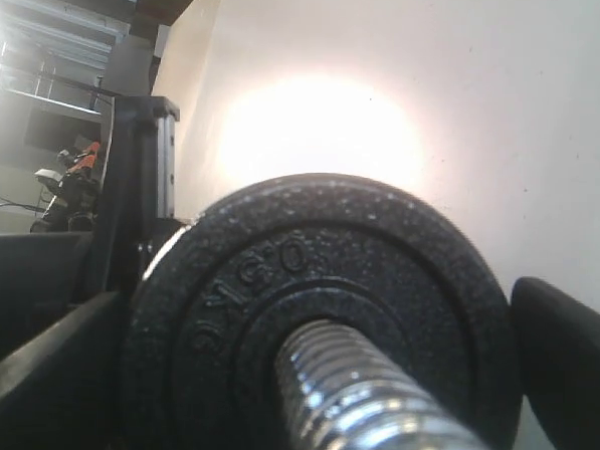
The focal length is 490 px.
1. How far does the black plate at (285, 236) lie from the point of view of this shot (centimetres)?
9.1 cm.
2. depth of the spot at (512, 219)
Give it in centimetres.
15.4 cm.
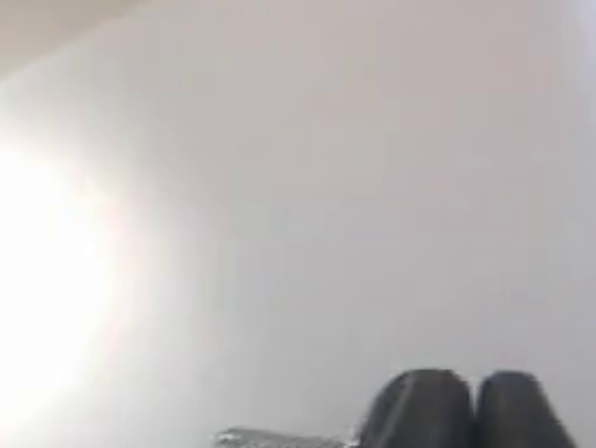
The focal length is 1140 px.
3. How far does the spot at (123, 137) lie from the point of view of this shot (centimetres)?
94.3 cm.
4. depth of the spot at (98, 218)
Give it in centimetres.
84.5 cm.
